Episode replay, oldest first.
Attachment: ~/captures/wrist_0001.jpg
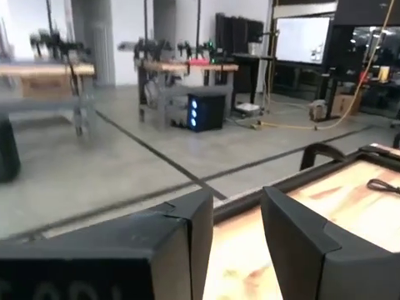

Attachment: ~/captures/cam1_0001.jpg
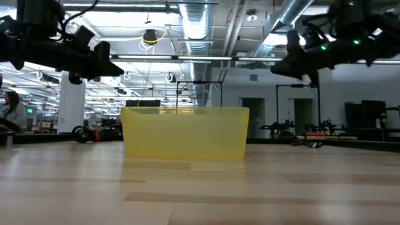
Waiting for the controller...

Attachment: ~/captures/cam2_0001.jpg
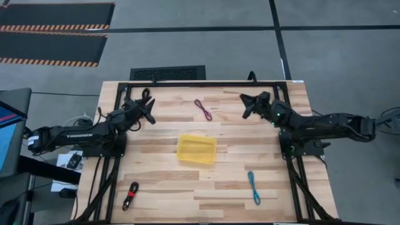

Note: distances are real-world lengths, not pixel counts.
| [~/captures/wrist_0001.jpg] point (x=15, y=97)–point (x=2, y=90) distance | 0.2 m. |
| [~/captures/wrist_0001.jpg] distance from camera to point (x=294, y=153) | 3.1 m. |
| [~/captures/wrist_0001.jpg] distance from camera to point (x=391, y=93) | 4.4 m. |
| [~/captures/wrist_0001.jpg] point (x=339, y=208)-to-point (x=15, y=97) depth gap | 2.2 m. |
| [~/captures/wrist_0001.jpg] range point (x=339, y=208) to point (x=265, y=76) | 5.2 m. |
